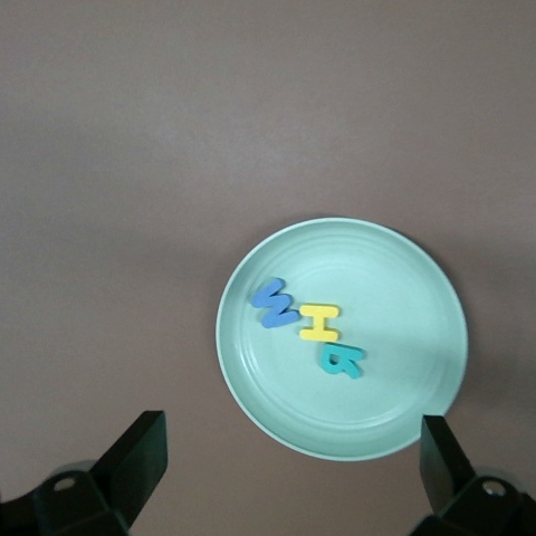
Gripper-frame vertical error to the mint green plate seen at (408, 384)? Down 4.7 cm
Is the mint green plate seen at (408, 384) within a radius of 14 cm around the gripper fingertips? No
